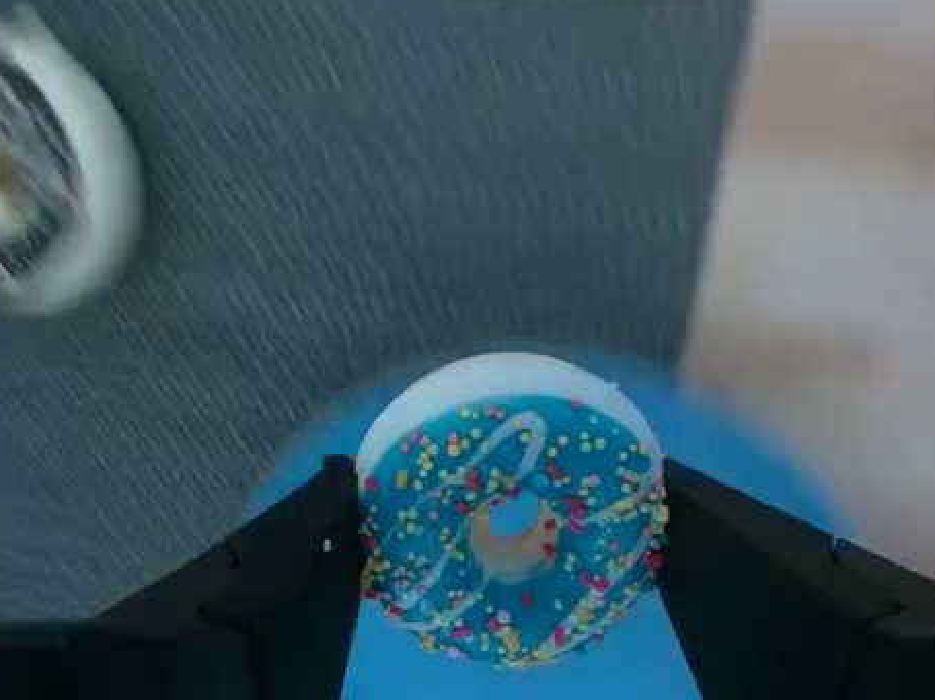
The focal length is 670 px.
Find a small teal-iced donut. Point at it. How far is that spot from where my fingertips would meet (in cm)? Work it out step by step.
Where the fingertips would meet: at (508, 482), depth: about 10.9 cm
Small teal-iced donut: at (510, 489), depth: about 8.9 cm
Forward = object depth - fingertip depth = 8.9 - 10.9 = -2.0 cm
Right of the fingertips: about -0.2 cm
Down from the fingertips: about -0.2 cm
Total distance = sqrt(forward^2 + right^2 + down^2) = sqrt((-2.0)^2 + (-0.2)^2 + (-0.2)^2) = 2.0 cm
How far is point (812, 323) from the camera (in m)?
0.191
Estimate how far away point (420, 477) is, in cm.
8.9
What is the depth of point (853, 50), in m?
0.173
